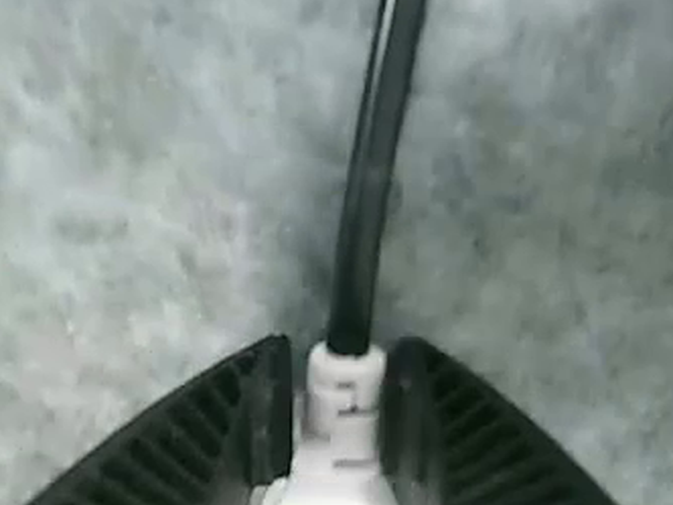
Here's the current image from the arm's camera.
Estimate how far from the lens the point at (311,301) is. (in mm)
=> about 127 mm
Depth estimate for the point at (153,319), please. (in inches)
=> about 5.1 in
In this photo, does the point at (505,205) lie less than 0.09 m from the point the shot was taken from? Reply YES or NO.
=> NO
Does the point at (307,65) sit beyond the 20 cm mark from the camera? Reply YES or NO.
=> NO
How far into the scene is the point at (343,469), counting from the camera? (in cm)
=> about 12.5 cm
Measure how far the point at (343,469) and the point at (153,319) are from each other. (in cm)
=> about 3.3 cm
